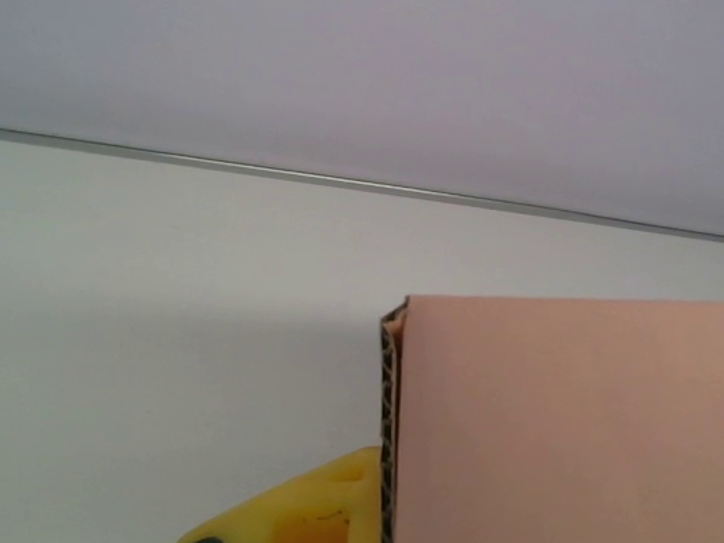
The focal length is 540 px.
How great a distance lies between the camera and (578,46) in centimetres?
49.5

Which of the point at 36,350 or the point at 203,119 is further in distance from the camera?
the point at 203,119

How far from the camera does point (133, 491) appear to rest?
11.04 inches

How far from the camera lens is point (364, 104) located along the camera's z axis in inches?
20.74

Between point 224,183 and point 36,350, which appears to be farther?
point 224,183

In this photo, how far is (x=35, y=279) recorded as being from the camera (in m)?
0.373

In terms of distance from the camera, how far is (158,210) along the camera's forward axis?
1.494 ft

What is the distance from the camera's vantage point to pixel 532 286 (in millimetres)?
486

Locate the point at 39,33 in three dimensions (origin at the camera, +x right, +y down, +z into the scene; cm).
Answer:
(-28.1, -20.7, 48.5)

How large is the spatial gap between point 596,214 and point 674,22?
212mm

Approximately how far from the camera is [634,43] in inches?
19.47

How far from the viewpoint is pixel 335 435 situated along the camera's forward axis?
328 millimetres

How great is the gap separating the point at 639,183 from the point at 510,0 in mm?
259

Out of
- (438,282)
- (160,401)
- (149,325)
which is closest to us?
(160,401)

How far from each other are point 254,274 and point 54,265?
0.137 m

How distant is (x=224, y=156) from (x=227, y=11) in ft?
0.443

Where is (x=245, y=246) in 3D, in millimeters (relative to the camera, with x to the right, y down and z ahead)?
(-94, -20, 445)

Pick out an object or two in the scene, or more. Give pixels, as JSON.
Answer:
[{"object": "paper box", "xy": [615, 458]}]
